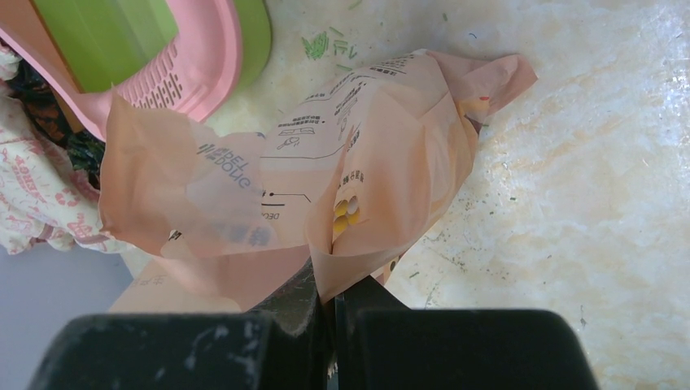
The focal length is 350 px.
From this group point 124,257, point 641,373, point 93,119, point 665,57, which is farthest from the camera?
point 124,257

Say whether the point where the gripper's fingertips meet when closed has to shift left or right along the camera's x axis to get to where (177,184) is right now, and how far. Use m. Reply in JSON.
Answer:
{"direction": "left", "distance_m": 0.091}

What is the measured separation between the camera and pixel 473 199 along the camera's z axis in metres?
0.324

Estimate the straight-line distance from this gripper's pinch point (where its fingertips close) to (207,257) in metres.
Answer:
0.067

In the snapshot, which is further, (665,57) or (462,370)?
(665,57)

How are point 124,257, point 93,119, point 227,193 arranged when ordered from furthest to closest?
point 124,257
point 93,119
point 227,193

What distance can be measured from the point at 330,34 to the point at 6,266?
0.752 metres

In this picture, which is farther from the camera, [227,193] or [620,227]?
[620,227]

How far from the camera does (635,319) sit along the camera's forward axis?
295 mm

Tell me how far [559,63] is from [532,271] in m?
0.181

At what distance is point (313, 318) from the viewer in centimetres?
7.0

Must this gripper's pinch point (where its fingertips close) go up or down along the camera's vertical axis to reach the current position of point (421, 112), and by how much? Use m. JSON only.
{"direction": "up", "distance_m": 0.064}

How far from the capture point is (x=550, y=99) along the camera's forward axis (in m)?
0.264

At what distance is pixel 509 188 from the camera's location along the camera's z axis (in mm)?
304

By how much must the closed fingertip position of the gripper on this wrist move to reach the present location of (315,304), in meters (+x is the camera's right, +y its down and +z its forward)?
(-0.003, 0.005, -0.067)

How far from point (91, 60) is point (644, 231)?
23.76 inches

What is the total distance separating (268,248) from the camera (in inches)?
6.93

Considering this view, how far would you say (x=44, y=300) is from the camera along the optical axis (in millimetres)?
684

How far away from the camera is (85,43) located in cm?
43.4

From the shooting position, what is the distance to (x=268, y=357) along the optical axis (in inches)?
1.42

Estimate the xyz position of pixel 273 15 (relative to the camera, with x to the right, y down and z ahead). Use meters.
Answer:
(-0.072, -0.183, 0.351)

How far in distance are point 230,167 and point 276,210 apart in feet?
0.144

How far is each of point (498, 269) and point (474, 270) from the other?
0.074ft

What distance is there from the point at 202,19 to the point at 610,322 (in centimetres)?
42.7

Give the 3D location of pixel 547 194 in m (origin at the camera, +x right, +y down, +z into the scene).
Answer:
(0.168, -0.002, 0.291)

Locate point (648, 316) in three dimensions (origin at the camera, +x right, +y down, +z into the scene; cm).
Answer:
(25.2, 9.9, 28.8)

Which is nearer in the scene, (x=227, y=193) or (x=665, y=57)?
(x=227, y=193)
